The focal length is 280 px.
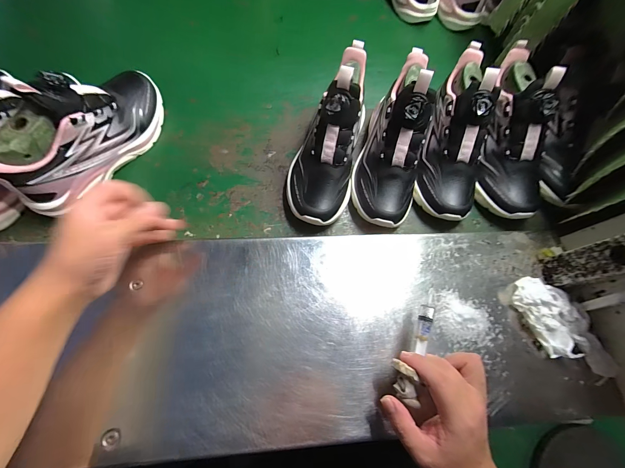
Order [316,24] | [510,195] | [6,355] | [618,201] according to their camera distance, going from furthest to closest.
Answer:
[316,24] → [510,195] → [618,201] → [6,355]

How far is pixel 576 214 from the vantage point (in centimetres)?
36.6

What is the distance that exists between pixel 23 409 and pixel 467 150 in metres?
0.552

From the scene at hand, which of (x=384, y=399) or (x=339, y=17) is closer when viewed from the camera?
(x=384, y=399)

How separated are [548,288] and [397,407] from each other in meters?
0.260

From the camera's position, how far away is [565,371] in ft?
1.093

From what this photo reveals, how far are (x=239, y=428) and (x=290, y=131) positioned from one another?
421 mm

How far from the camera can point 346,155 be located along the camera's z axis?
1.248ft

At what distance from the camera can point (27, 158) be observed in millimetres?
309

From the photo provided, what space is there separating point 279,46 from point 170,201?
361 mm

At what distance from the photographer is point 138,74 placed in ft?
1.377

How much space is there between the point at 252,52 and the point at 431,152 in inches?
14.92

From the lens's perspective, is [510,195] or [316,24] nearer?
[510,195]

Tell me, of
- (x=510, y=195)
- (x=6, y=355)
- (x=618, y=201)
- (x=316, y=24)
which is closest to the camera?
(x=6, y=355)

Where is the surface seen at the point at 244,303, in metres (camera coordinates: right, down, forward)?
(-0.083, 0.084, 0.338)

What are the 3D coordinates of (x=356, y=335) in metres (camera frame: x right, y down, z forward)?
(0.053, 0.122, 0.334)

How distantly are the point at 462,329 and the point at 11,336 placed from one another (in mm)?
446

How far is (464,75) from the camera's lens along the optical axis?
0.395 metres

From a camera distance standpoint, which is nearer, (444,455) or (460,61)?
(444,455)

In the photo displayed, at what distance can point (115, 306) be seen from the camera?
35.0 centimetres

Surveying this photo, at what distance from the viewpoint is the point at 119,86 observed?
0.396m

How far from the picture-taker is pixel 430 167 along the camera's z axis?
0.415 meters

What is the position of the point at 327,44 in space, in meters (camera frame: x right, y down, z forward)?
(0.029, -0.368, 0.538)
